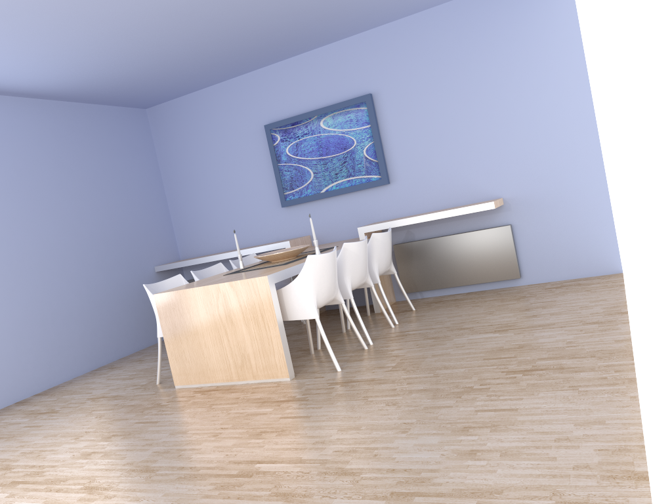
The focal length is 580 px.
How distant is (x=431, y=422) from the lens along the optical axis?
2683 mm

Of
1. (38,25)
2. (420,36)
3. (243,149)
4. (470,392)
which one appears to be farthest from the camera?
(243,149)

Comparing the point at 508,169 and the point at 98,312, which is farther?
the point at 98,312

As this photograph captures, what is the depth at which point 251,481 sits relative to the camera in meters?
2.46

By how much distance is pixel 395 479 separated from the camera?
221 centimetres

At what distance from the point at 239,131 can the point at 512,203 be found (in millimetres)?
3047

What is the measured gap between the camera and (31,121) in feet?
18.2

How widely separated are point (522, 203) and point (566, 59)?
129 cm

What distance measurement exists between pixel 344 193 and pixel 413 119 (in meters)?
1.01

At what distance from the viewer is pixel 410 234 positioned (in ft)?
19.1

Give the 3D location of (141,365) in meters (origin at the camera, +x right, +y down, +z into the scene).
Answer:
(-1.83, 1.06, 5.47)

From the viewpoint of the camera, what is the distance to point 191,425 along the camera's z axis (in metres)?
3.37

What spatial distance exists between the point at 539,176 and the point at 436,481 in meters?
3.75

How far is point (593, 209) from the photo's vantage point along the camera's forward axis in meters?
5.08

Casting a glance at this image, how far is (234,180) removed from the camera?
6597 millimetres

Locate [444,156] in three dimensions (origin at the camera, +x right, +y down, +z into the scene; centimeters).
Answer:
(104, -91, 556)

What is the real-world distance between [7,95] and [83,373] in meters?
2.69

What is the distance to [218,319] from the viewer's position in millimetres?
4051

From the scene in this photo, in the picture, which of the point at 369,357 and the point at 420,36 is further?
the point at 420,36

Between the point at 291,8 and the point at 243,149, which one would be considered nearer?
the point at 291,8

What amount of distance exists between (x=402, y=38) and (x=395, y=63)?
0.24m

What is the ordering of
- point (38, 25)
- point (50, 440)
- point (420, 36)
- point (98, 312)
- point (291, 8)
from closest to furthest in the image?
point (50, 440), point (38, 25), point (291, 8), point (420, 36), point (98, 312)

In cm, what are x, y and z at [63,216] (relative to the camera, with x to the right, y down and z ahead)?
(-267, -35, 571)
